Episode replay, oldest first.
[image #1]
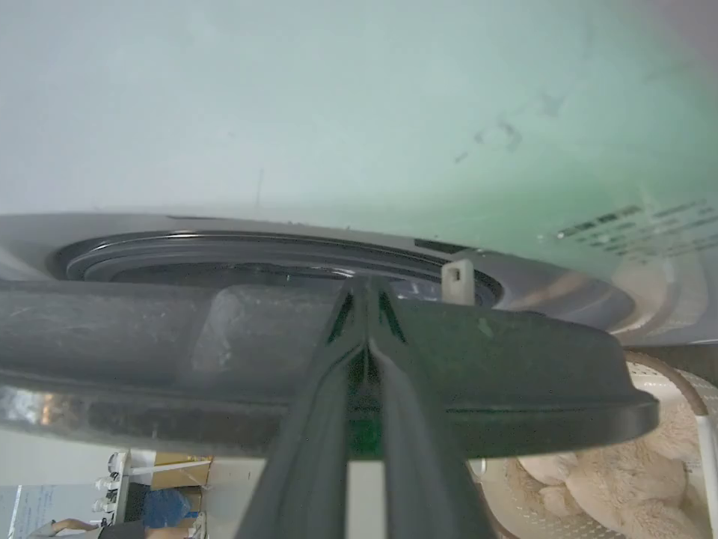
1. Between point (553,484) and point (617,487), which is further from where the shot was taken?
Point (553,484).
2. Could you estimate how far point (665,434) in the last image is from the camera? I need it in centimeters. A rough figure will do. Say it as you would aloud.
Forty centimetres.
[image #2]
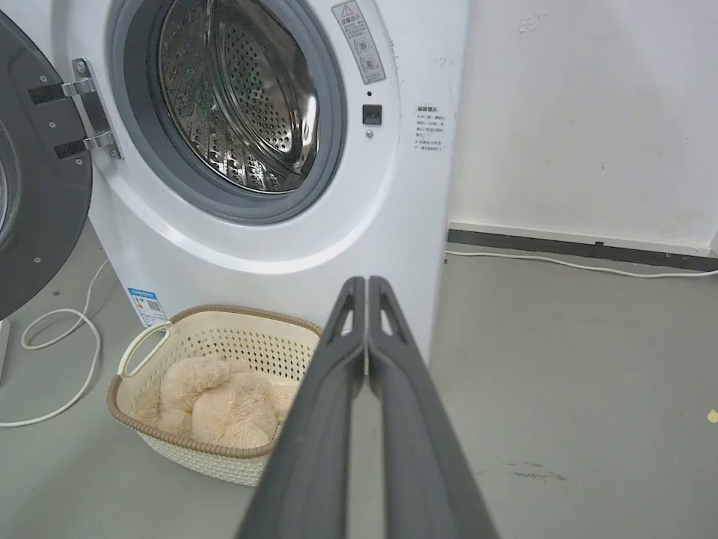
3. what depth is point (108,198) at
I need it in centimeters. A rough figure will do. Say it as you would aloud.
Fifty-nine centimetres.
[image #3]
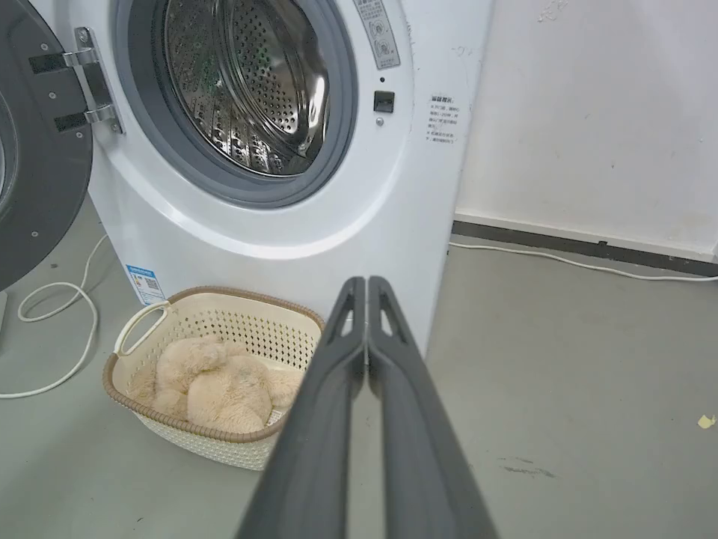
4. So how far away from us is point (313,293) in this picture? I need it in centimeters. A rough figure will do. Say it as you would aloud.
Sixty centimetres.
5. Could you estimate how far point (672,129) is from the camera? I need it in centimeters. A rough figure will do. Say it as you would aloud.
Seventy-six centimetres.
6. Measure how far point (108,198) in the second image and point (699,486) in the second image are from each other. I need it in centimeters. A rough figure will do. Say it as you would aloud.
One hundred one centimetres.
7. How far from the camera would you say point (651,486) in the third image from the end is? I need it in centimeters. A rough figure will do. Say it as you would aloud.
Thirty-eight centimetres.
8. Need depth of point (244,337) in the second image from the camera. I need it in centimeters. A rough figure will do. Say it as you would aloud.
Sixty-seven centimetres.
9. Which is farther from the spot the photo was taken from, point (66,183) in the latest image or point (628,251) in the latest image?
Point (628,251) in the latest image.
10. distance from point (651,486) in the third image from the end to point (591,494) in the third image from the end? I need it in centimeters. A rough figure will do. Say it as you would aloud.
Six centimetres.
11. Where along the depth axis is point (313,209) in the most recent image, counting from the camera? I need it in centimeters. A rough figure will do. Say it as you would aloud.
Fifty-two centimetres.
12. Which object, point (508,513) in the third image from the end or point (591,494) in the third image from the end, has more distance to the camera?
Point (508,513) in the third image from the end.
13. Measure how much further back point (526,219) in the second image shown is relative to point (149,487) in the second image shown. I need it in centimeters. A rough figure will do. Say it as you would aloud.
Forty-three centimetres.
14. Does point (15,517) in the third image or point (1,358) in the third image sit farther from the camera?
Point (1,358) in the third image.
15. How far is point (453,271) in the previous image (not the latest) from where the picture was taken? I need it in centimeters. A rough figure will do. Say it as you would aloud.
Ninety-seven centimetres.
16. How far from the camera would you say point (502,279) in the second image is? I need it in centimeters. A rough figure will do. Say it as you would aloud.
Ninety-four centimetres.
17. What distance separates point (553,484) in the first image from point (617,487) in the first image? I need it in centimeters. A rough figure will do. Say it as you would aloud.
Ten centimetres.
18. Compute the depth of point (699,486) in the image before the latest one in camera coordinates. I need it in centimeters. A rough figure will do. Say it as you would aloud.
Fifty-two centimetres.
